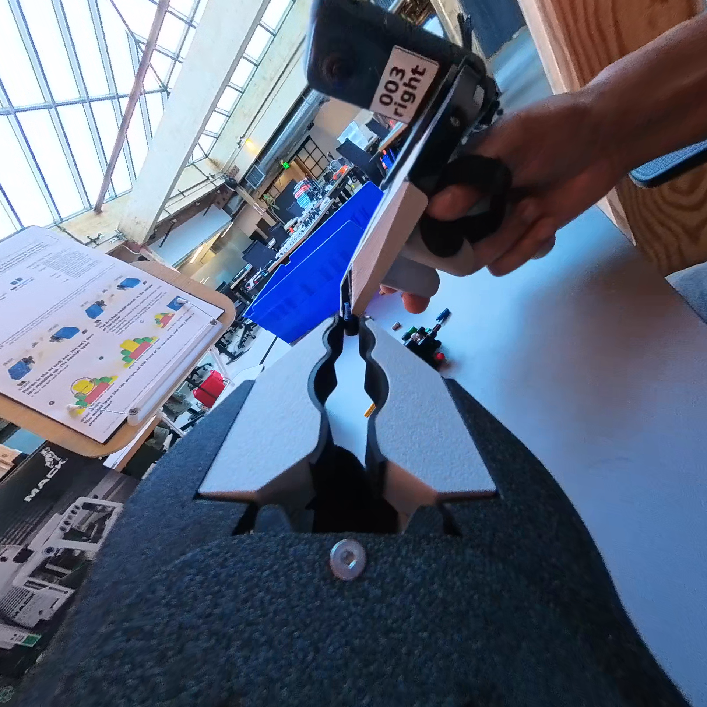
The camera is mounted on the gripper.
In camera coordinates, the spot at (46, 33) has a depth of 435.4cm.
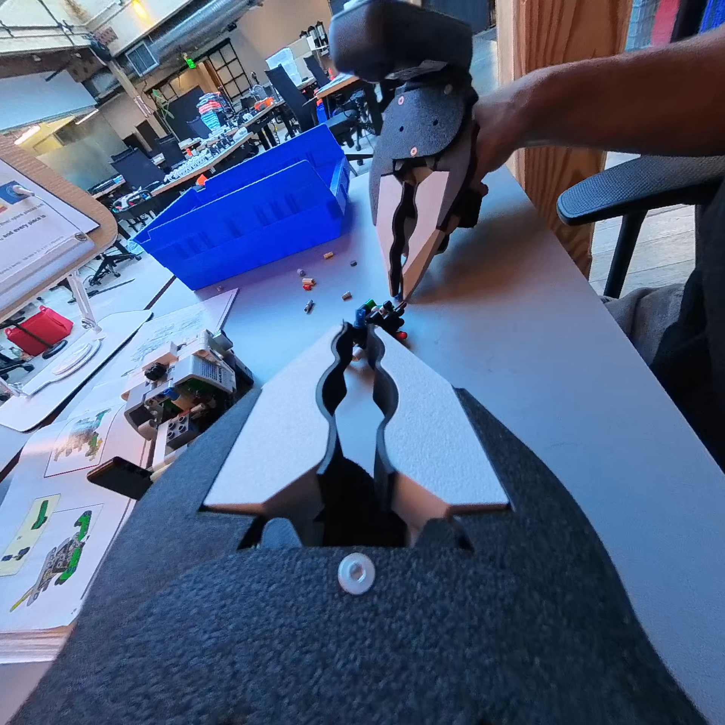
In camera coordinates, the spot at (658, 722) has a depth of 3.8cm.
